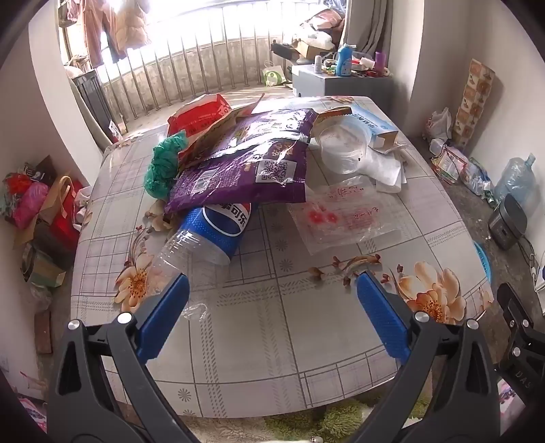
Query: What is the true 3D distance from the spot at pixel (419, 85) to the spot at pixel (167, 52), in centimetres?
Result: About 226.3cm.
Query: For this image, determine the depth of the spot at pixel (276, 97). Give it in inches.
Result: That's 66.4in.
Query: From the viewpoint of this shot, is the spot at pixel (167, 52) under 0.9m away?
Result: nope
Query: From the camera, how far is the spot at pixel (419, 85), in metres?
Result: 0.911m, roughly.
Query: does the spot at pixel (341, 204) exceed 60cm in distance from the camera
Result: nope
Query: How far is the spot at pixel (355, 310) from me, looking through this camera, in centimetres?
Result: Depth: 18.2cm.
